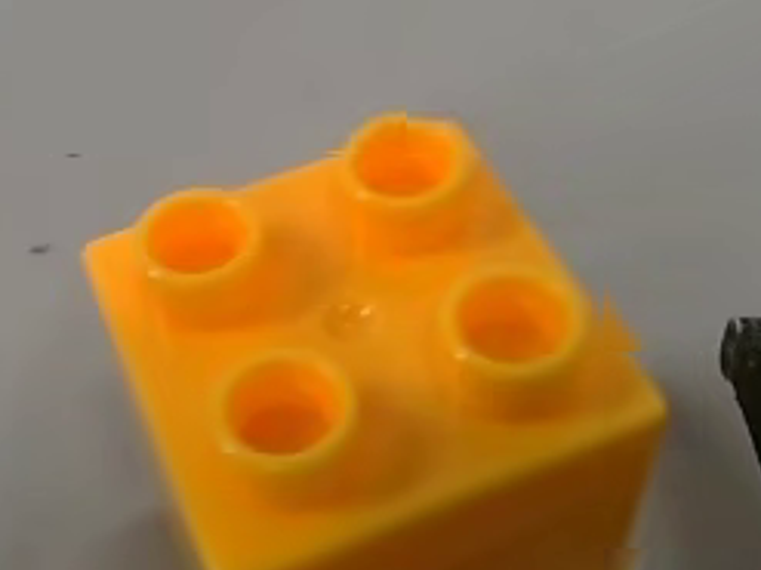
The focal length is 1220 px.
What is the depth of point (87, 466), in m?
0.114
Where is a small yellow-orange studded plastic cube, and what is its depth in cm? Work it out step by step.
Position in the image: (371, 429)
Edges: (177, 510), (629, 339)
Span in pixels = sqrt((629 - 177)^2 + (510 - 339)^2) = 483 px
Real span ≈ 3.3 cm
Depth = focal length * real span / span in pixels = 1220 * 3.3 / 483 = 8.3 cm
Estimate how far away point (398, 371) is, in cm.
8.5
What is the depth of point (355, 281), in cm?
9.1
